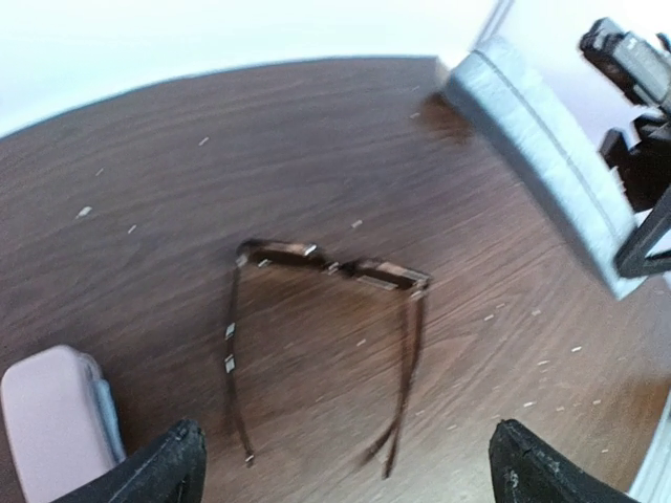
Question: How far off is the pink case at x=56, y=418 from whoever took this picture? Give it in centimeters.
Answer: ~15 cm

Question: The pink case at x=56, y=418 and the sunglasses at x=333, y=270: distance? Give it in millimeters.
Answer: ~229 mm

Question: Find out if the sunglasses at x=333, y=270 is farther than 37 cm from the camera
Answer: no

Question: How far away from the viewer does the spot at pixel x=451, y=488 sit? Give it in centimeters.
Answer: ~22 cm

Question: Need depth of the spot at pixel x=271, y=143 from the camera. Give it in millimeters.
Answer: ~351 mm

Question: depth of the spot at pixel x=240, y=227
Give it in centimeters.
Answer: ~29 cm

